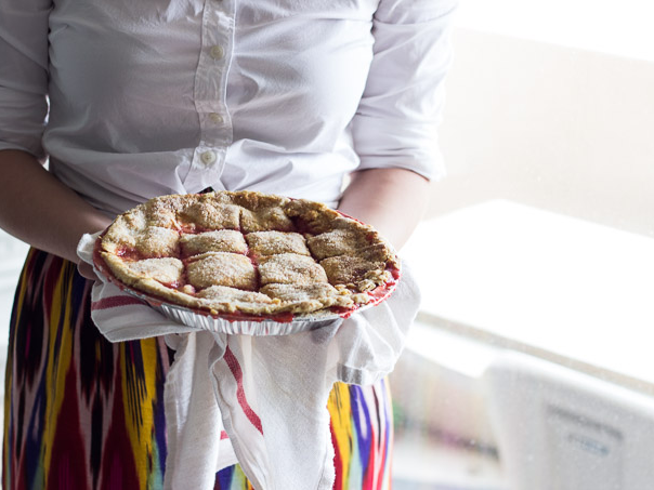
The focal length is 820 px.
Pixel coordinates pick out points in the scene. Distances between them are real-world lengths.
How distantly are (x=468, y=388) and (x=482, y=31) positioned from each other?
0.68 meters

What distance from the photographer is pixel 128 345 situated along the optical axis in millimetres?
830

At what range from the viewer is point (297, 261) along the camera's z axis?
0.75 m

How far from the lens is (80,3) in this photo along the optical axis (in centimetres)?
83

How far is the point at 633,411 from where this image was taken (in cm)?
138

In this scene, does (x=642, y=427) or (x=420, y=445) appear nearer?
(x=642, y=427)

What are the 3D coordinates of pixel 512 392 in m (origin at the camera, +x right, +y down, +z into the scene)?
(0.35, 0.27, 1.52)

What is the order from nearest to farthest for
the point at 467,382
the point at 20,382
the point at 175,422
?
the point at 175,422, the point at 20,382, the point at 467,382

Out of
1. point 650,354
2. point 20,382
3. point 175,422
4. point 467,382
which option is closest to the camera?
point 175,422

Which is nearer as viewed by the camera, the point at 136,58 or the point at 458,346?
the point at 136,58

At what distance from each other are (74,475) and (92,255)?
0.29 meters

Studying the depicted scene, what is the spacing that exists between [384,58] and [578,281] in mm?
651

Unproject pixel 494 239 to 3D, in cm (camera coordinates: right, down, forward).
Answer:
(31, -1, 153)

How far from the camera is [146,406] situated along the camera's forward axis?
0.83 meters

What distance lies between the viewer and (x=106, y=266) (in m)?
0.69

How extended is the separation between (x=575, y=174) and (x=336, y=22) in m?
0.67

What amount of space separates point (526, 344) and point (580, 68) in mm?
501

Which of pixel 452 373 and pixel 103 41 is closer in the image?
pixel 103 41

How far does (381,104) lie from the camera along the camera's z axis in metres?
0.99

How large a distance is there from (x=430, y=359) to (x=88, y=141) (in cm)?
96

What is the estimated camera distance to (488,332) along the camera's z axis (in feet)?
5.08

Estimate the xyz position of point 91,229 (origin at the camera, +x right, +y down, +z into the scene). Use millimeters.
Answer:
(-238, -15, 823)

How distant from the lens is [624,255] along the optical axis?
136 centimetres
